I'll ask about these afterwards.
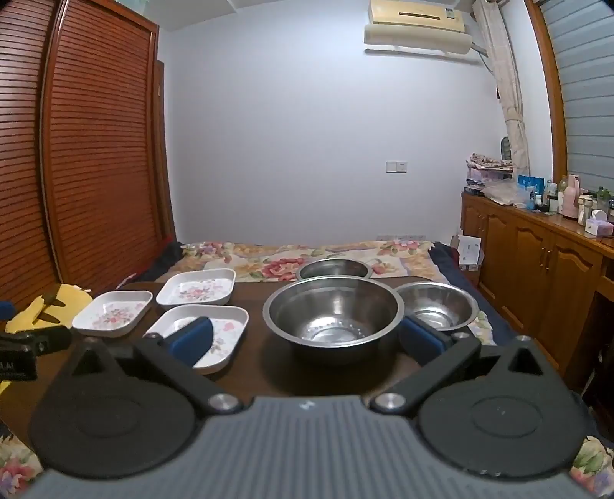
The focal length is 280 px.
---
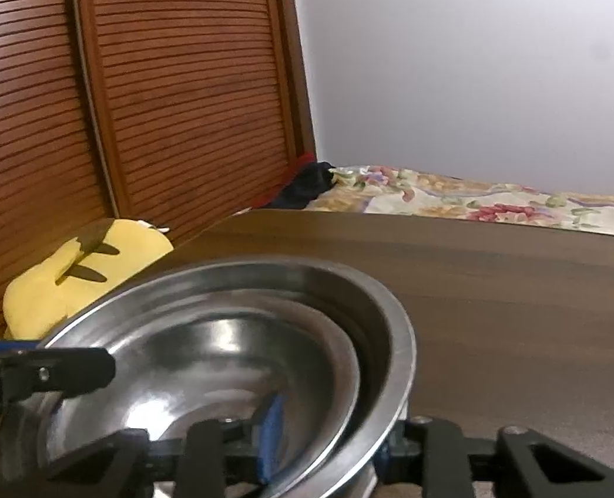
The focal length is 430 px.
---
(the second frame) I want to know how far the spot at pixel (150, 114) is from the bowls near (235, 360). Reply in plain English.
The spot at pixel (150, 114) and the bowls near (235, 360) sit about 0.94 m from each other.
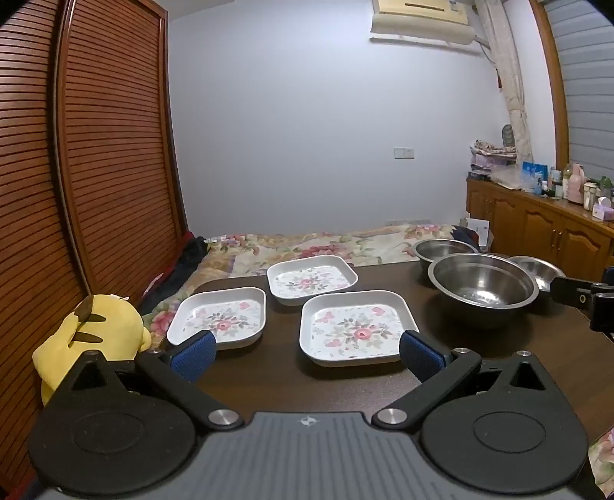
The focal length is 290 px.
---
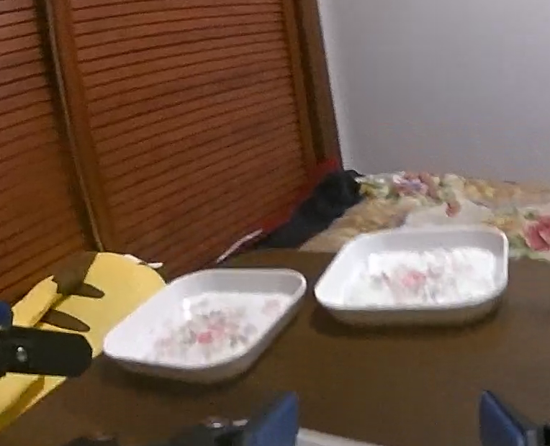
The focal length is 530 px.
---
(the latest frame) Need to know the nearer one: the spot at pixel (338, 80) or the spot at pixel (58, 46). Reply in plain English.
Between the spot at pixel (338, 80) and the spot at pixel (58, 46), the lens is nearest to the spot at pixel (58, 46).
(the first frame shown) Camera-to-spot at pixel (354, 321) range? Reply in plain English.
The spot at pixel (354, 321) appears at a camera distance of 0.40 m.
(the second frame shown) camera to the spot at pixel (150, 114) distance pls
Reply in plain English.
From the lens, the spot at pixel (150, 114) is about 0.98 m away.
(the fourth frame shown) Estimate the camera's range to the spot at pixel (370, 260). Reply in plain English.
The distance between the lens and the spot at pixel (370, 260) is 0.50 m.
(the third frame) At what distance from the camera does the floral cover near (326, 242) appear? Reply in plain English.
Measured from the camera, the floral cover near (326, 242) is 1.52 m away.
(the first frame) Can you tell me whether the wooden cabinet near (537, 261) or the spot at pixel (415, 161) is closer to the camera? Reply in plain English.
Comparing the wooden cabinet near (537, 261) and the spot at pixel (415, 161), the smaller distance from the camera belongs to the wooden cabinet near (537, 261).
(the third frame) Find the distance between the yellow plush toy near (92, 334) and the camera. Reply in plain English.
The range from the camera to the yellow plush toy near (92, 334) is 0.55 m.
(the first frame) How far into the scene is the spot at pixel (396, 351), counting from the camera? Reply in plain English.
The distance from the camera to the spot at pixel (396, 351) is 0.34 m.
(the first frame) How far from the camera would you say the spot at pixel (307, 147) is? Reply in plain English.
The range from the camera to the spot at pixel (307, 147) is 2.16 m.
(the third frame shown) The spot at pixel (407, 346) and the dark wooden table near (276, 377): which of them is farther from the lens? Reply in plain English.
Between the dark wooden table near (276, 377) and the spot at pixel (407, 346), the one that lies farther from the camera is the dark wooden table near (276, 377).
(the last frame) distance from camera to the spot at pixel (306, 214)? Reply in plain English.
Seen from the camera, the spot at pixel (306, 214) lies at a depth of 1.36 m.
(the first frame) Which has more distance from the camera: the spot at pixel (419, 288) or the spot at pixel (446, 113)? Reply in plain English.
Of the spot at pixel (446, 113) and the spot at pixel (419, 288), the one sitting further away is the spot at pixel (446, 113).
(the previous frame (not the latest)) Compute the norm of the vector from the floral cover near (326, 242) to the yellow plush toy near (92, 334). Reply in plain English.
The distance of the floral cover near (326, 242) from the yellow plush toy near (92, 334) is about 1.20 m.
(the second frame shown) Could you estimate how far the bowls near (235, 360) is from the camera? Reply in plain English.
Measured from the camera, the bowls near (235, 360) are 0.20 m away.
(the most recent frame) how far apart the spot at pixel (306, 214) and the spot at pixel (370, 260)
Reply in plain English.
The spot at pixel (306, 214) and the spot at pixel (370, 260) sit about 0.86 m from each other.
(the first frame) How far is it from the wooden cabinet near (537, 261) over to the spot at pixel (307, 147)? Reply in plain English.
Measured in 3D, the distance from the wooden cabinet near (537, 261) to the spot at pixel (307, 147) is 1.81 m.
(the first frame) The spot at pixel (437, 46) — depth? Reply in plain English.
The spot at pixel (437, 46) sits 1.69 m from the camera.
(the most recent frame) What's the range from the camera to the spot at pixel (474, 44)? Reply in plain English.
Seen from the camera, the spot at pixel (474, 44) lies at a depth of 2.03 m.
